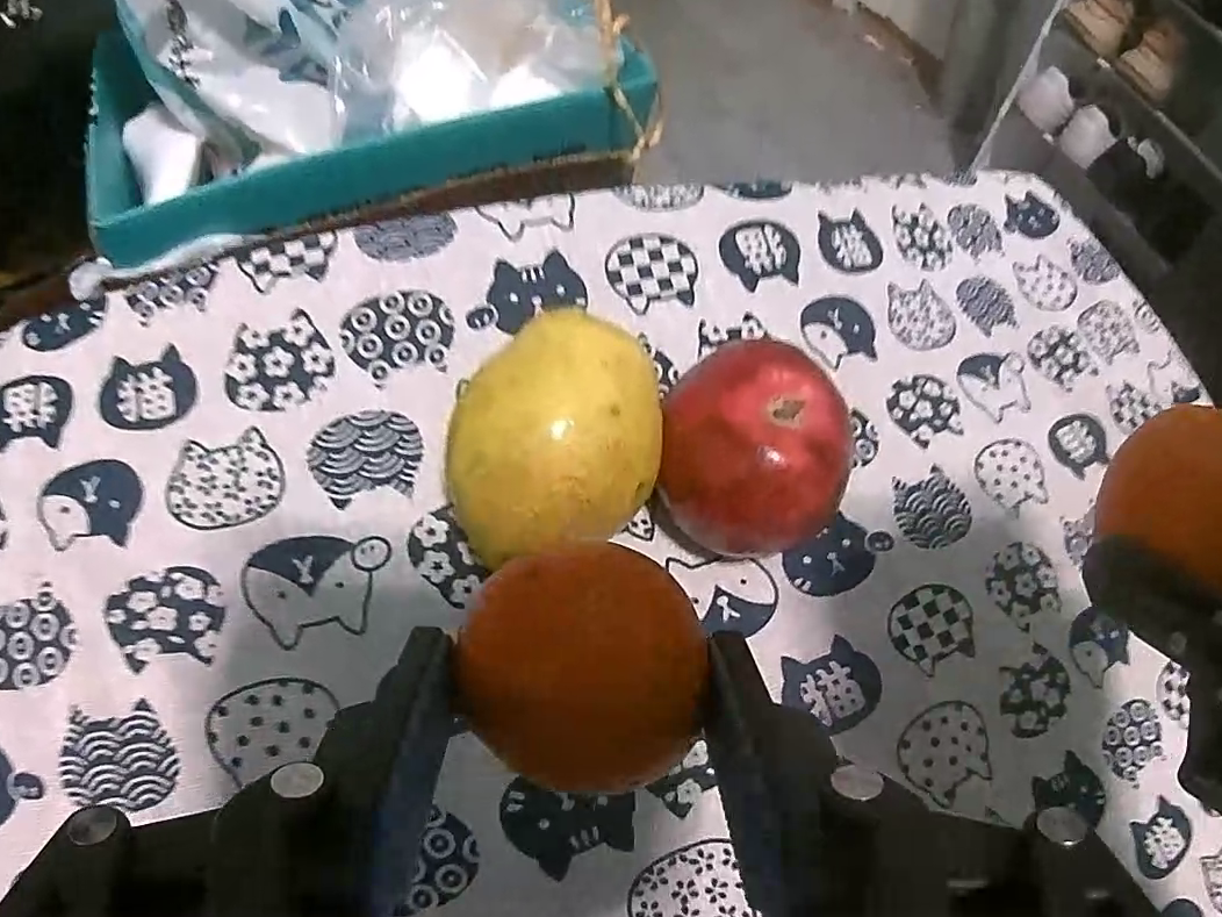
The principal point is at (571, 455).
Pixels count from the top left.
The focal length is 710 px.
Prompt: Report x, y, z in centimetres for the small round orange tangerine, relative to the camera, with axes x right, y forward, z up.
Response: (0.2, 10.3, -3.0)

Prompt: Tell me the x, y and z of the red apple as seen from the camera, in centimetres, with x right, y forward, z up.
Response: (5.6, 20.6, 0.5)

